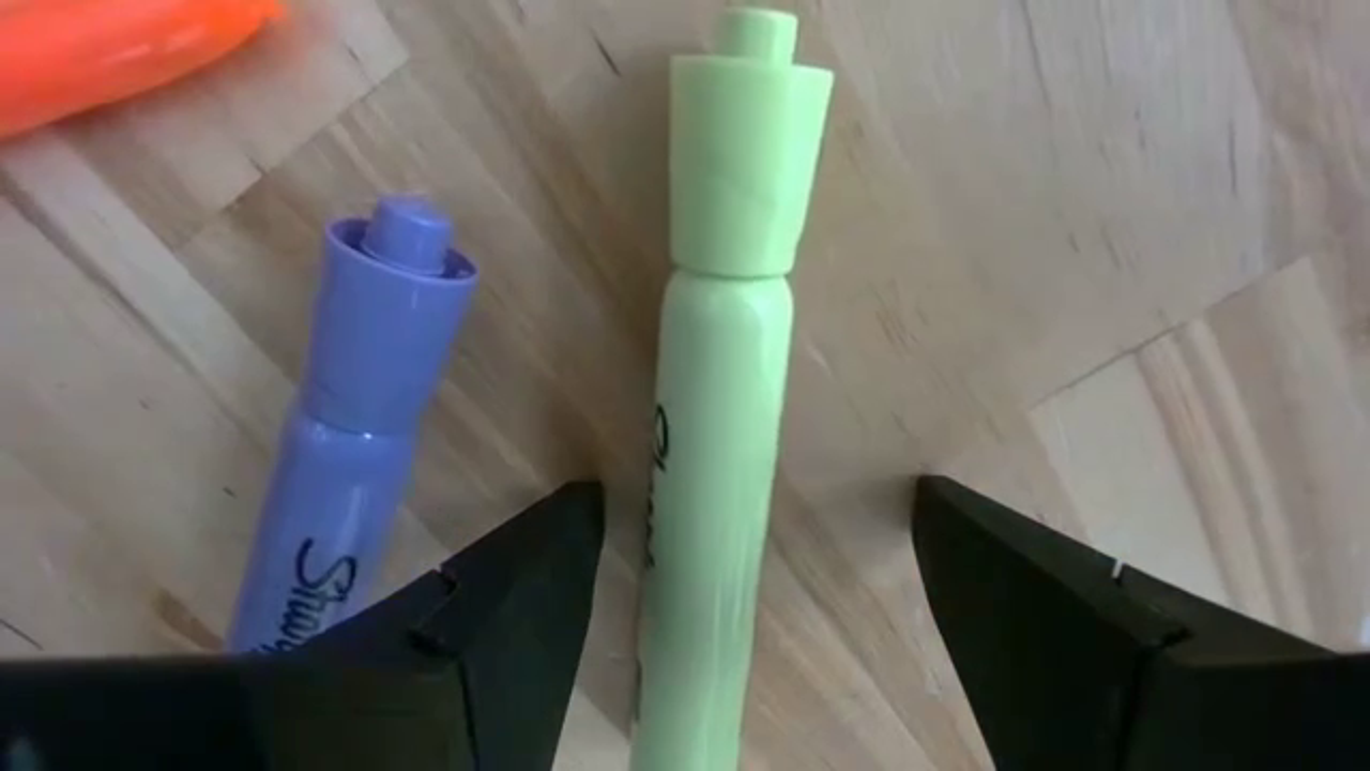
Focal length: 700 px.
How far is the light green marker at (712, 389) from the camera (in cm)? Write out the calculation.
True size ≈ 1.4 cm
Edge pixels: (656, 386), (784, 393)
Apparent size = √((784 - 656)² + (393 - 386)²) = 128 px
Depth = focal length · true size / apparent size = 700 · 1.4 / 128 = 7.7 cm
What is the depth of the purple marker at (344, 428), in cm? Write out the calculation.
True size ≈ 1.4 cm
Edge pixels: (290, 415), (413, 445)
Apparent size = √((413 - 290)² + (445 - 415)²) = 127 px
Depth = focal length · true size / apparent size = 700 · 1.4 / 127 = 7.7 cm
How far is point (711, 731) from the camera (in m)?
0.088
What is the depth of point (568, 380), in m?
0.092
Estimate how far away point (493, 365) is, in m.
0.091
